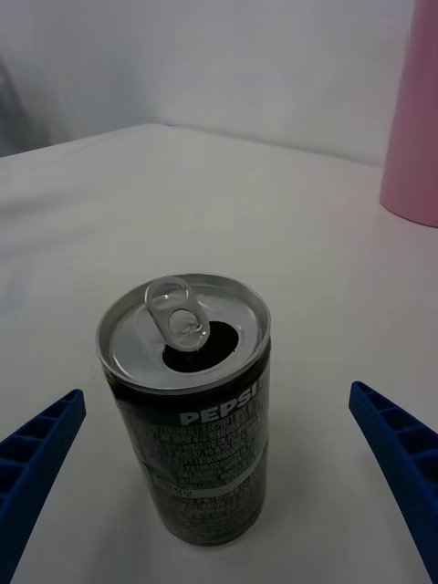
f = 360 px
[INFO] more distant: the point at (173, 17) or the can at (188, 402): the point at (173, 17)
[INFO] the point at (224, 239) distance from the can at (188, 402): 29.0 cm
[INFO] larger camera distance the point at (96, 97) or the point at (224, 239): the point at (96, 97)
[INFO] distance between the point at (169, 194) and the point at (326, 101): 28.6 cm
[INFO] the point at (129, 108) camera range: 91.7 cm
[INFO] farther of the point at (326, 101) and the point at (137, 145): the point at (137, 145)
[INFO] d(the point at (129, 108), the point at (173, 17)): 28.4 cm
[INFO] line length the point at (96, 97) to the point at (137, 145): 42.8 cm
